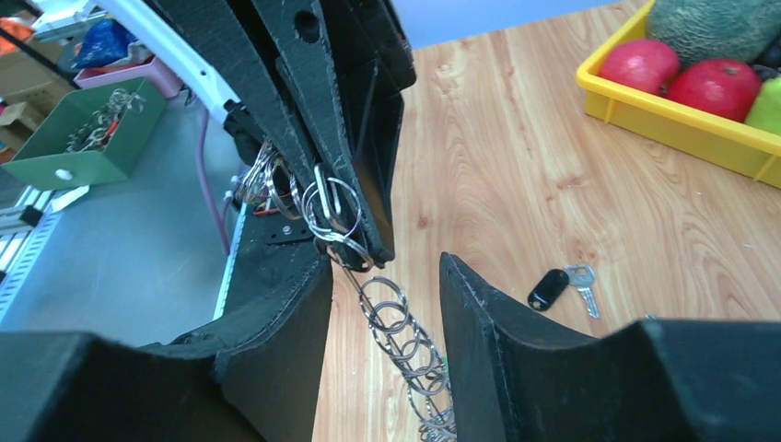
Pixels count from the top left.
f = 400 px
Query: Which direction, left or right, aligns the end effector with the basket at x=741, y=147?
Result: Right
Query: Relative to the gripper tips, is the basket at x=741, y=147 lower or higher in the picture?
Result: Higher
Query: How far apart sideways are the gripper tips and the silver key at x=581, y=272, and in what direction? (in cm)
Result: 19.2 centimetres right
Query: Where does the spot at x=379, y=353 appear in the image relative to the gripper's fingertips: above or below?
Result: Below
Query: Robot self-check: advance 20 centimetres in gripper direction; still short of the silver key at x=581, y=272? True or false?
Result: False
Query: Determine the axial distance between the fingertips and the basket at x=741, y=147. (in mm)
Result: 204 millimetres
